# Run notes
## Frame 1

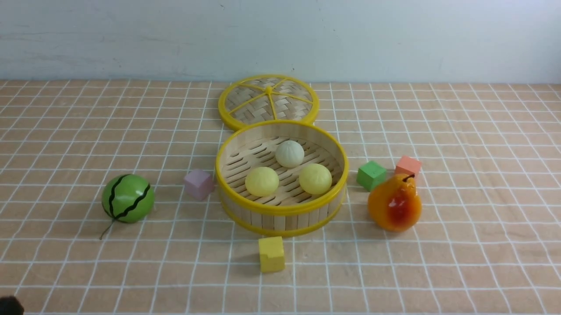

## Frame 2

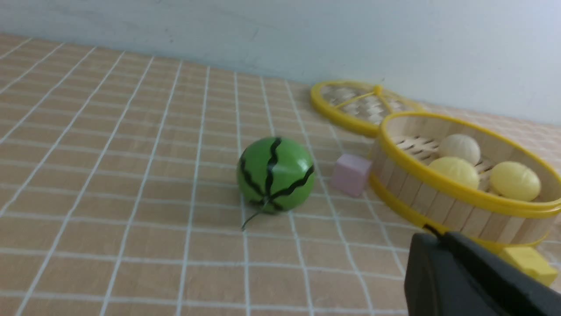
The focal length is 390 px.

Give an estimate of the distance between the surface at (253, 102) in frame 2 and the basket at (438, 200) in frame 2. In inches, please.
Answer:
That's roughly 12.7in.
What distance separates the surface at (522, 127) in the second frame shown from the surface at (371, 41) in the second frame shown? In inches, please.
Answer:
They're about 15.8in apart.
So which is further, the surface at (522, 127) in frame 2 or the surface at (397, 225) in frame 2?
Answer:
The more distant is the surface at (522, 127) in frame 2.
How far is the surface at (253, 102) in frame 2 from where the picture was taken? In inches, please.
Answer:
The depth is 24.2in.
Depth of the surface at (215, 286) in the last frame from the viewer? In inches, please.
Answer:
11.4in or so.
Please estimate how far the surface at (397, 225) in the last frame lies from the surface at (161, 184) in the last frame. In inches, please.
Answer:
About 9.7in, straight-line.
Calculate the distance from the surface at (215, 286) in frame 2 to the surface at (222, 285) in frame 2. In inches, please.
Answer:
It's about 0.2in.
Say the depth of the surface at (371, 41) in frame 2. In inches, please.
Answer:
Maybe 29.6in.
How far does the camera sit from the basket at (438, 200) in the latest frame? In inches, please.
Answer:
Close to 16.0in.
